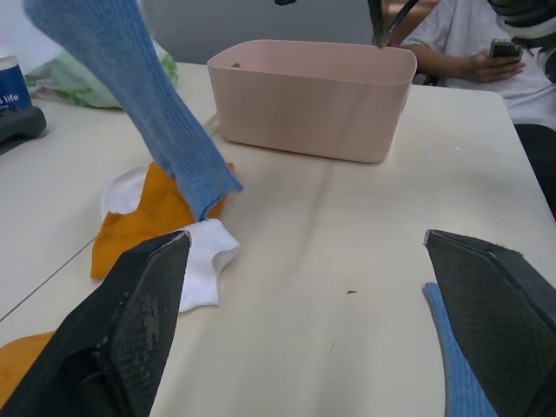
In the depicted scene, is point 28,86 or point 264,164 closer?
point 264,164

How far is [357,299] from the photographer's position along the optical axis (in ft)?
0.81

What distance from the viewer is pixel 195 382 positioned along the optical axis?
7.93 inches

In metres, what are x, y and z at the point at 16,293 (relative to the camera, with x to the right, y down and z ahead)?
(-0.197, 0.065, 0.258)

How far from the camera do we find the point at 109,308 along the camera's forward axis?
6.0cm

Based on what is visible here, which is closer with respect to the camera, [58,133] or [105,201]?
[105,201]

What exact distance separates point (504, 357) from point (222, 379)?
172 mm

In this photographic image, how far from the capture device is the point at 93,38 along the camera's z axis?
6.94 inches

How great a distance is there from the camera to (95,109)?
1.840 ft

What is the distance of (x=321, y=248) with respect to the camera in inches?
11.40

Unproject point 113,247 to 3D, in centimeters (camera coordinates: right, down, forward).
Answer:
(-12.9, 3.2, 26.9)

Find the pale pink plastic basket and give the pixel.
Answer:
[311,98]

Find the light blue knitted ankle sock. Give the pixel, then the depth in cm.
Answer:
[148, 96], 20.6 cm

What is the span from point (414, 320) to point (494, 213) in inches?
6.29

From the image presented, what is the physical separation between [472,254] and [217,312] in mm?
196

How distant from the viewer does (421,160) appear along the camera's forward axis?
0.40 metres

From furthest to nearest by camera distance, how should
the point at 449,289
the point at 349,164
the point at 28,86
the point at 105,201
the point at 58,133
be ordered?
the point at 28,86
the point at 58,133
the point at 349,164
the point at 105,201
the point at 449,289

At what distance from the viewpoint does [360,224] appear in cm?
31.3

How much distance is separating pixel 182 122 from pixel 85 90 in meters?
0.42
